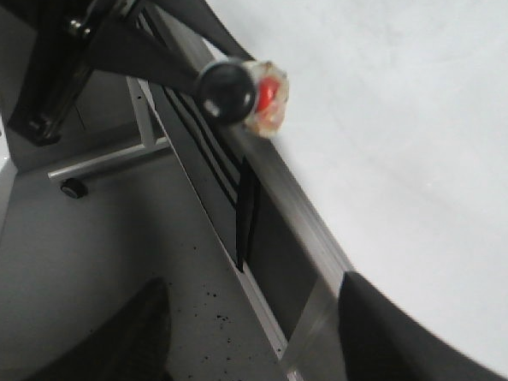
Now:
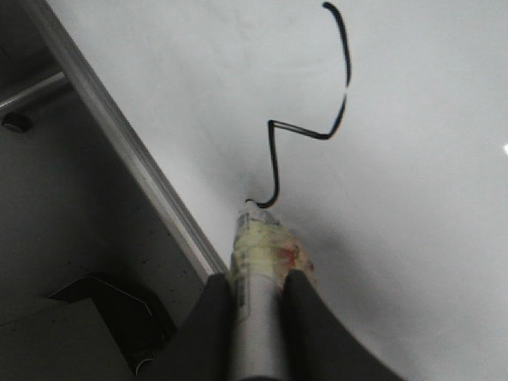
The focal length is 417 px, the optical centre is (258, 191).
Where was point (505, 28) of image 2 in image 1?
out of view
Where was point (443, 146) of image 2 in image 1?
out of view
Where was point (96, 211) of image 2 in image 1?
[128, 281]
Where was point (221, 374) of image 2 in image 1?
on the gripper
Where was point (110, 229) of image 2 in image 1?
hidden
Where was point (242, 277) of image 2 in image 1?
moved
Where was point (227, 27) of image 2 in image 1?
[368, 44]
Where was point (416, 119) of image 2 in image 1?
out of view
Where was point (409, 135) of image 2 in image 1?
out of view
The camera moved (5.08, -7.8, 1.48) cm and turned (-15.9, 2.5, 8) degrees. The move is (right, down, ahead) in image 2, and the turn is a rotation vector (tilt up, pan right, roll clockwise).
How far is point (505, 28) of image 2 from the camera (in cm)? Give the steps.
Same point in image 1: out of view, so can't triangulate
Estimated depth ≈ 13.6 cm
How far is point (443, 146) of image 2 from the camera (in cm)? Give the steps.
Same point in image 1: out of view, so can't triangulate
Estimated depth ≈ 15.3 cm
